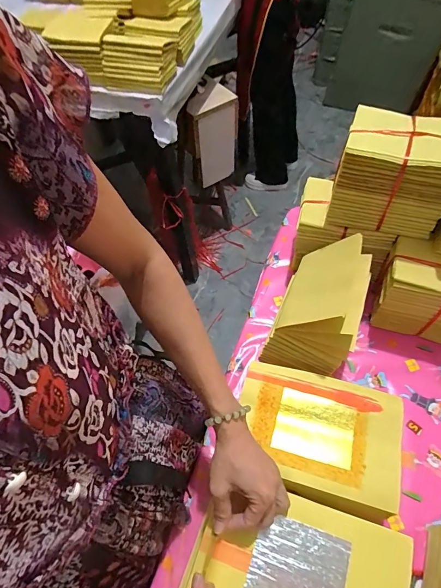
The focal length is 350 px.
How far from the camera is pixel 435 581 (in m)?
0.390

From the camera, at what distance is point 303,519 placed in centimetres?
40.9

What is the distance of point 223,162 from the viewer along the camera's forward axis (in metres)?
1.500

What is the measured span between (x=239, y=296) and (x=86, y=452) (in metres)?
1.369

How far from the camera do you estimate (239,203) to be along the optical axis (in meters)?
1.872

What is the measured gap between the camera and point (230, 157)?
147.5 cm

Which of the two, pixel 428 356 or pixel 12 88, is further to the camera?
pixel 428 356

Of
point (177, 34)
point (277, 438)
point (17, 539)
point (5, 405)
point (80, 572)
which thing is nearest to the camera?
point (5, 405)

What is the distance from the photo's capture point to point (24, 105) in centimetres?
21.0

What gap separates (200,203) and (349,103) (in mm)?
1424

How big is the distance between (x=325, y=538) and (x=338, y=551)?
0.019 metres

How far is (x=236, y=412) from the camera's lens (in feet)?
1.287

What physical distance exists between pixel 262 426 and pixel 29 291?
15.11 inches

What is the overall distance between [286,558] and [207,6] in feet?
5.424

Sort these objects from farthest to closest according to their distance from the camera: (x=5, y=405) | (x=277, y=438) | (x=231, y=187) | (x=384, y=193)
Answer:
(x=231, y=187) → (x=384, y=193) → (x=277, y=438) → (x=5, y=405)

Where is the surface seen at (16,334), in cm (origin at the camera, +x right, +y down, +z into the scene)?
(-11.1, 2.3, 19.0)

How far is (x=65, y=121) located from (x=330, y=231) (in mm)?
466

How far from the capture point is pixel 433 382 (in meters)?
0.574

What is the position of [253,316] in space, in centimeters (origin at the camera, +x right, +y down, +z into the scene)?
(6.3, 4.6, 67.2)

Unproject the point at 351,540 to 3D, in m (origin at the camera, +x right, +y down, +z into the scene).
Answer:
(0.156, 0.295, 0.391)

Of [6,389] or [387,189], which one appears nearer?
[6,389]

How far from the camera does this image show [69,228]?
0.279 metres

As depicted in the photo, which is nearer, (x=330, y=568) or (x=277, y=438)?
(x=330, y=568)
